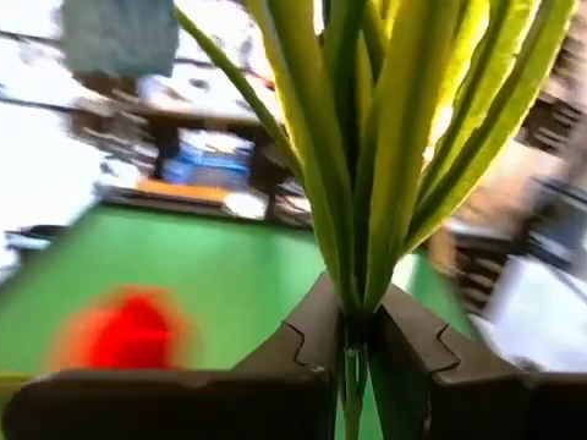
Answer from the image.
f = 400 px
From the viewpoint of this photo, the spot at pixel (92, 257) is 27.1in away.
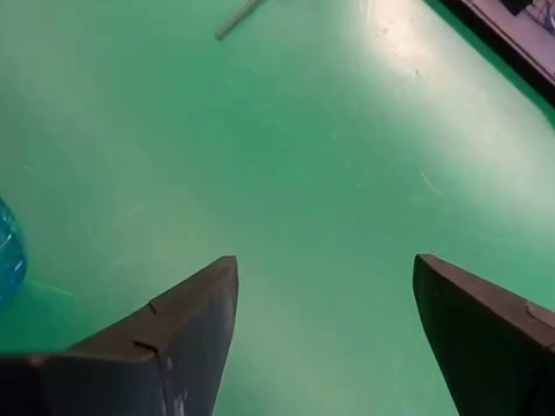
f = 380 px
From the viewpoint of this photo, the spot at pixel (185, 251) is 8.8in away.
